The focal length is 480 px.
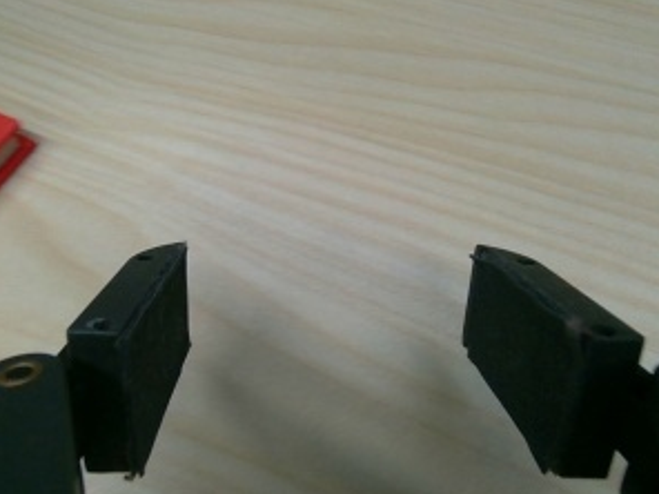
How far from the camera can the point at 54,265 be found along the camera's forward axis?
0.123m

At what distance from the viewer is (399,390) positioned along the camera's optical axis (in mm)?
114

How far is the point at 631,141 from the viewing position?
0.154 metres

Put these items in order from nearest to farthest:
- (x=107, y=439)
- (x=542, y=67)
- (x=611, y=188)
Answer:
(x=107, y=439)
(x=611, y=188)
(x=542, y=67)

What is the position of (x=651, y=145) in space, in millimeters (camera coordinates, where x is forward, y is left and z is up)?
(153, -95, 30)

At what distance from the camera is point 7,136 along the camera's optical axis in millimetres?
129

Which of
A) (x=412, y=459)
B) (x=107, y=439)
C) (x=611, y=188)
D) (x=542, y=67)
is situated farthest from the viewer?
(x=542, y=67)

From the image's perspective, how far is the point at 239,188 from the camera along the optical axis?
0.138 metres

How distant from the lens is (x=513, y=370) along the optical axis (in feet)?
0.276

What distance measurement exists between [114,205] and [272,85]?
0.065 metres

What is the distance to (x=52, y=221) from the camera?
129 millimetres

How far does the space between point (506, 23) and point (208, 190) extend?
123 mm

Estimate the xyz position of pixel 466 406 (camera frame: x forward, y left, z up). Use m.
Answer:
(0.113, -0.030, -0.036)

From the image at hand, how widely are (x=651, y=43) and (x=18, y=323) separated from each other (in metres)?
0.216

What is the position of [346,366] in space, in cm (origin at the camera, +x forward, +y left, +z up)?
(11.5, -0.4, -2.8)

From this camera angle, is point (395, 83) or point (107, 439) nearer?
point (107, 439)

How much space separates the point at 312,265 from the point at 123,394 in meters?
0.070

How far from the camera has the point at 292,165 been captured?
14.3 centimetres

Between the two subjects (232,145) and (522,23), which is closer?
(232,145)

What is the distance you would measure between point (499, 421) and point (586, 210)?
0.066 meters

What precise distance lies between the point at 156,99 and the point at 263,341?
90 millimetres

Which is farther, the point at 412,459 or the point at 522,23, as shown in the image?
the point at 522,23

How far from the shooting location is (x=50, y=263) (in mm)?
123
